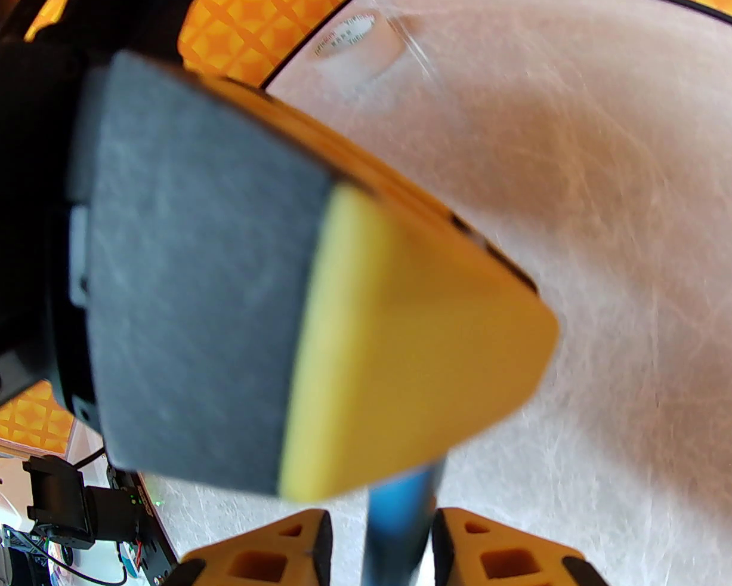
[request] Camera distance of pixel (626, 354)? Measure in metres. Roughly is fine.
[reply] about 0.16 metres
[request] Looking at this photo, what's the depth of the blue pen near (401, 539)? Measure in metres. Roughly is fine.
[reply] about 0.07 metres
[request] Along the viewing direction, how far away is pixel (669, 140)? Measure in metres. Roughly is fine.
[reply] about 0.18 metres
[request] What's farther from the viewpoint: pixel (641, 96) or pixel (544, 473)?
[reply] pixel (641, 96)
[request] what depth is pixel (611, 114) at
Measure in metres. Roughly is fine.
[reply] about 0.21 metres
